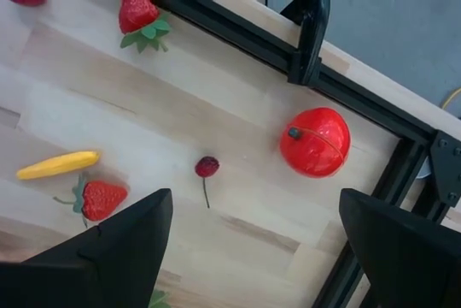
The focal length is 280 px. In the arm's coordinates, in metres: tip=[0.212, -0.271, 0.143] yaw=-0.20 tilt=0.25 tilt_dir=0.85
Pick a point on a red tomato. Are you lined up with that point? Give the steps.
Red tomato: at (315, 142)
Going straight down, the gripper lands at: (228, 149)
Error right in the image ≈ 0.065 m
Error up in the image ≈ 0.010 m
Image right, in the arm's axes = (cos(yaw), sin(yaw)) = (cos(-0.20), sin(-0.20)) = (0.980, -0.199)
Image up, in the arm's axes = (-sin(yaw), cos(yaw)) = (0.199, 0.980)
Move = error right × image right + error up × image up = 0.065 × (0.980, -0.199) + 0.010 × (0.199, 0.980) = (0.066, -0.003) m
Target = tip + move = (0.212, -0.271) + (0.066, -0.003) = (0.278, -0.274) m
Distance to move = √(0.066² + (-0.003)²) = 0.066 m
Lined up (within 0.02 m)? 0.066 ≥ 0.02, so no
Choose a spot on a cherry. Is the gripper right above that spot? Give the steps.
Cherry: at (207, 167)
Going straight down, the gripper lands at: (228, 149)
Error right in the image ≈ -0.019 m
Error up in the image ≈ -0.013 m
Image right, in the arm's axes = (cos(yaw), sin(yaw)) = (cos(-0.20), sin(-0.20)) = (0.980, -0.199)
Image up, in the arm's axes = (-sin(yaw), cos(yaw)) = (0.199, 0.980)
Move = error right × image right + error up × image up = -0.019 × (0.980, -0.199) + (-0.013) × (0.199, 0.980) = (-0.021, -0.009) m
Target = tip + move = (0.212, -0.271) + (-0.021, -0.009) = (0.191, -0.280) m
Distance to move = √((-0.021)² + (-0.009)²) = 0.023 m
Lined up (within 0.02 m)? 0.023 ≥ 0.02, so no
